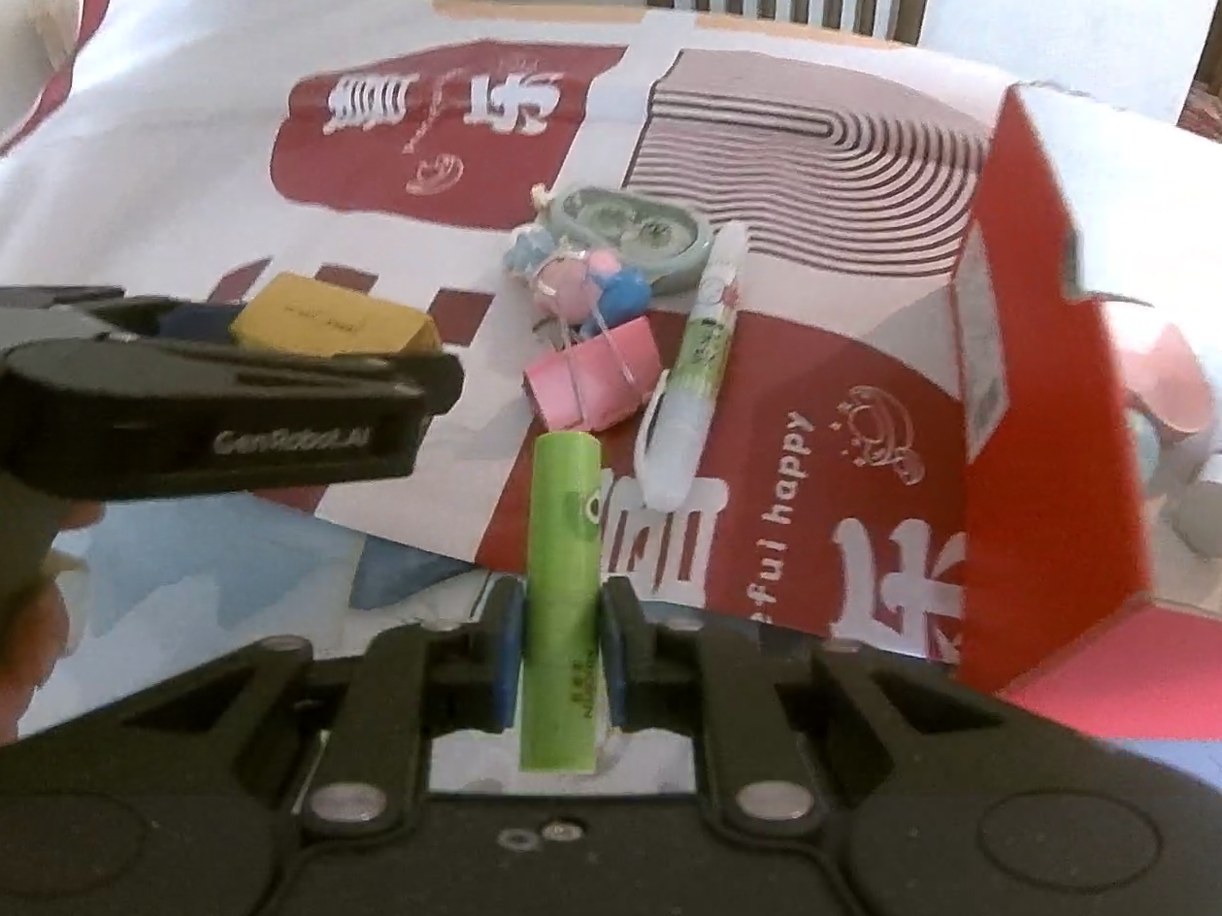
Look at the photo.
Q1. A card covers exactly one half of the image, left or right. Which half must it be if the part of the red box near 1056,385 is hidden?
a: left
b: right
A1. b: right

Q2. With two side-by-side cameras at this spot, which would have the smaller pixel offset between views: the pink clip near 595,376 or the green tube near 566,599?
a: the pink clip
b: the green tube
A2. a: the pink clip

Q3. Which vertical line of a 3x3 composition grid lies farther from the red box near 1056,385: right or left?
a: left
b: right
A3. a: left

